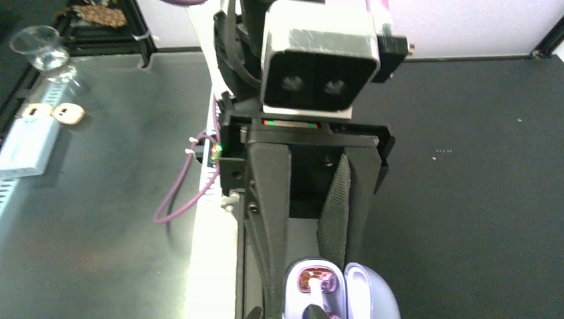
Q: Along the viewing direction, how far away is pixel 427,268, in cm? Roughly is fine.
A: 44cm
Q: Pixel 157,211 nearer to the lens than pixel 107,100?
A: Yes
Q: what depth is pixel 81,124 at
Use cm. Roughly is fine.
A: 59cm
